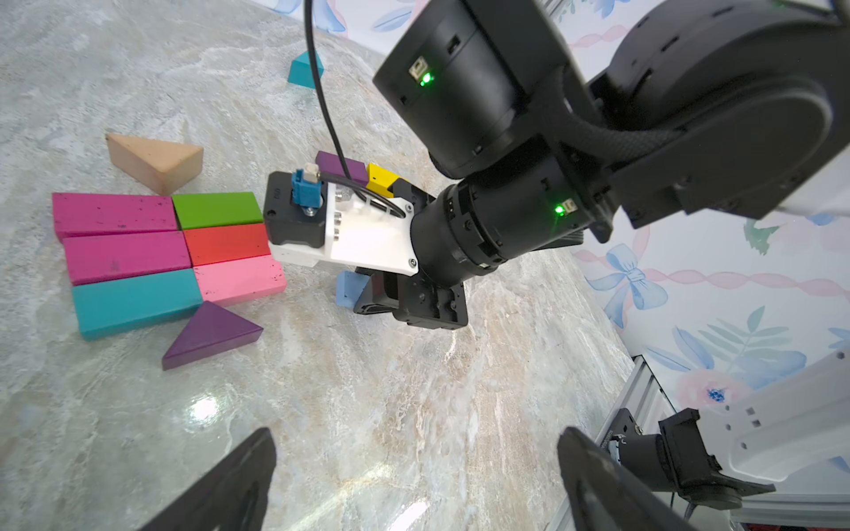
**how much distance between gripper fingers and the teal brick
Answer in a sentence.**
I estimate 20.8 cm.

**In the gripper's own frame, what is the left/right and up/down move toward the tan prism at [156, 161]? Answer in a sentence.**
To center the tan prism at [156, 161] on the tool axis, the gripper moves 19.5 cm to the left and 5.6 cm up.

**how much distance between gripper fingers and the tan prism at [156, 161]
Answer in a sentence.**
I estimate 26.4 cm.

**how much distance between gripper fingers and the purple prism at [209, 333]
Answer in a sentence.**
I estimate 16.8 cm.

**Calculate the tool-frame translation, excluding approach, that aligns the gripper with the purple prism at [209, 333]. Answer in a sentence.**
Move the gripper 13.6 cm to the left and 3.4 cm down.

